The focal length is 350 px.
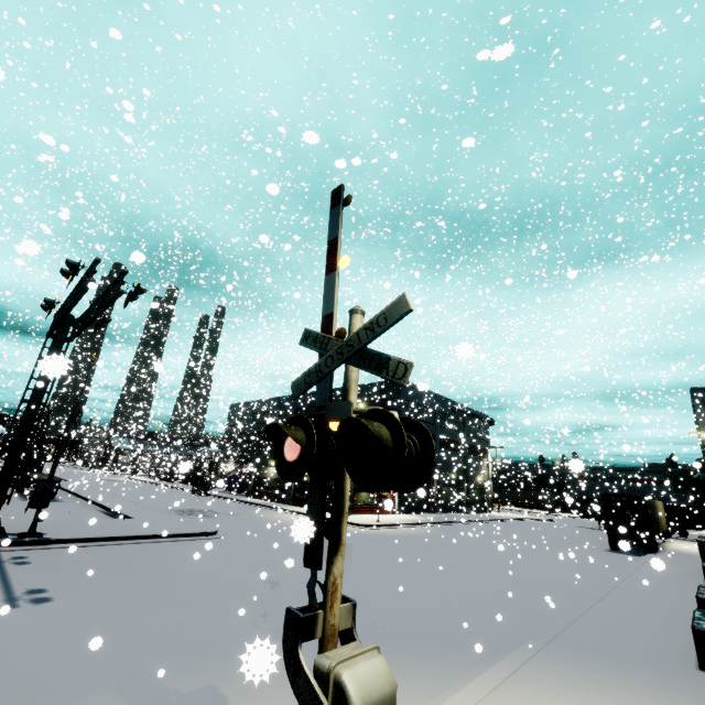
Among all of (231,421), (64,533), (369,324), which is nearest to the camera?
(369,324)

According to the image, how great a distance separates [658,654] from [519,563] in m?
11.4

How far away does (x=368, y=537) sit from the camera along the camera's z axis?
2269cm

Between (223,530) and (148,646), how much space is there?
1465 cm

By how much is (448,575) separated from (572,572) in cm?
758

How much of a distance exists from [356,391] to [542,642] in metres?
8.51

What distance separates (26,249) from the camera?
311 centimetres

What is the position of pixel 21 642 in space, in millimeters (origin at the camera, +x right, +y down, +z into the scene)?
(-6306, 5529, 6715)

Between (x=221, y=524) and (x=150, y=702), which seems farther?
(x=221, y=524)

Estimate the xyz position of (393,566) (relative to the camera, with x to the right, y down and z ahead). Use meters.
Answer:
(1.80, 9.32, 15.34)

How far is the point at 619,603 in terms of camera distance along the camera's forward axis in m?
11.8

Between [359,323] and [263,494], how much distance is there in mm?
41810

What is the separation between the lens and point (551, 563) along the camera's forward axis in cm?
1922

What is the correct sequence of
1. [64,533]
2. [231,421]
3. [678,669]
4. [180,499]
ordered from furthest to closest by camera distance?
[231,421] → [180,499] → [64,533] → [678,669]

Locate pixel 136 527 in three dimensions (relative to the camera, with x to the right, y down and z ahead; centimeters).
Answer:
(-1087, 877, 1770)

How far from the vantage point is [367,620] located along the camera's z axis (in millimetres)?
9203

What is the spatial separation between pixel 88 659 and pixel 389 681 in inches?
263

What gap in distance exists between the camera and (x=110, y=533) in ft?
51.4

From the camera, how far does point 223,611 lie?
29.4 ft

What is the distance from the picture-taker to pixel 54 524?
16500mm

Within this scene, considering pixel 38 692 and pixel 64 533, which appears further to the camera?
pixel 64 533

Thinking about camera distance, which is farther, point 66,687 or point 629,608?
point 629,608

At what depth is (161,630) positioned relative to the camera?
7.69 metres
